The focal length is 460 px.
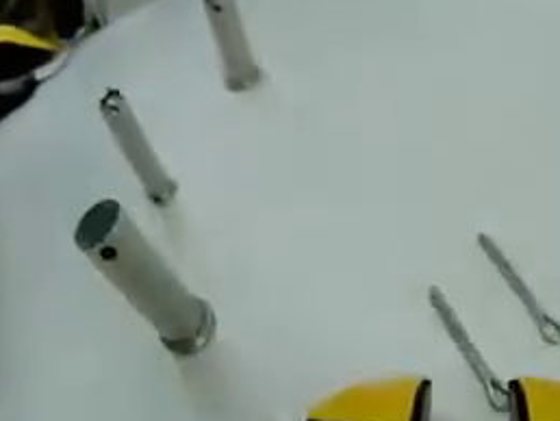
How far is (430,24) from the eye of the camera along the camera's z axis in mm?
294

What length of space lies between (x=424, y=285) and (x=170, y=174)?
0.516 ft

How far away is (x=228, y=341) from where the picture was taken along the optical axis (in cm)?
17.2

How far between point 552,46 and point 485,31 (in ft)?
0.16

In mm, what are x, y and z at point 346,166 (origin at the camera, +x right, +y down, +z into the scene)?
(31, -21, 217)

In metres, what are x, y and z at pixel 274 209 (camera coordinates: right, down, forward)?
(-0.003, 0.000, 0.212)

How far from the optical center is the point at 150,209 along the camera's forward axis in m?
0.24

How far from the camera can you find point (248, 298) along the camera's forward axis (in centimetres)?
18.3

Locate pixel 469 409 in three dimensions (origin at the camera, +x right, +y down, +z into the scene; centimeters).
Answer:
(5.4, 6.3, 12.5)

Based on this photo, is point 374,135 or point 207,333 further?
point 374,135

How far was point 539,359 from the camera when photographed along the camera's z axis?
0.12 meters

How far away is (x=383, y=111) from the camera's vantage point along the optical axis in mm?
238

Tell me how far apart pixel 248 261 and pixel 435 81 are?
0.478 ft

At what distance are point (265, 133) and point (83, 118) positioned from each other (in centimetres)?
18.9

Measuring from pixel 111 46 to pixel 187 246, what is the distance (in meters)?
0.34

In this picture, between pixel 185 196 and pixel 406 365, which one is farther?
pixel 185 196

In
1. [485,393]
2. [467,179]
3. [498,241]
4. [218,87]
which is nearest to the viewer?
[485,393]

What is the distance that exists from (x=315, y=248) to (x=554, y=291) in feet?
0.31

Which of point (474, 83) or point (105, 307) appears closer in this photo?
point (105, 307)

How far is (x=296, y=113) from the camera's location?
260mm

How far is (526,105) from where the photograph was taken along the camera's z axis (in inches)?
8.16

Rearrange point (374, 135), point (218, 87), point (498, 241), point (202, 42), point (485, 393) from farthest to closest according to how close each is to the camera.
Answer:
point (202, 42) > point (218, 87) > point (374, 135) > point (498, 241) > point (485, 393)

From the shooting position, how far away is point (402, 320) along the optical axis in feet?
0.51
